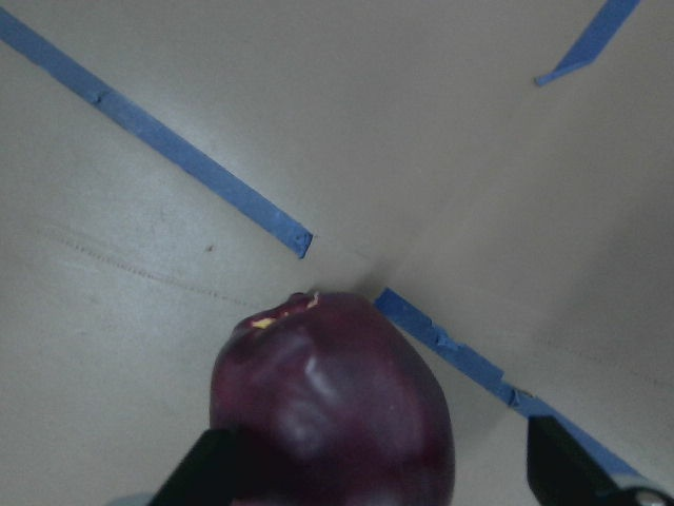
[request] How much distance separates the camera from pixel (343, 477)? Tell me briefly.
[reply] Looking through the camera, pixel (343, 477) is about 130mm away.
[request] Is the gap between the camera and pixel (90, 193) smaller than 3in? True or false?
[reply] false
